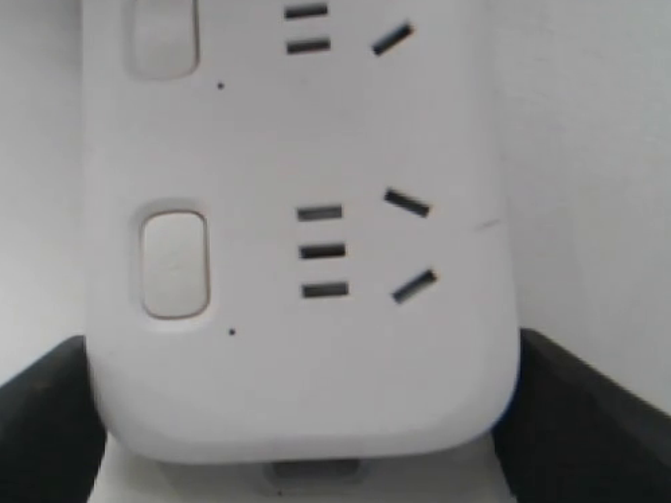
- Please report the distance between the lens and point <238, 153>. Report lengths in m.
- 0.106 meters
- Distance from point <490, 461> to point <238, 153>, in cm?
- 7.7 centimeters
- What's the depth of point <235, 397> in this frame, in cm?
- 10.2 centimeters
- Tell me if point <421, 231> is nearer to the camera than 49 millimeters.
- No
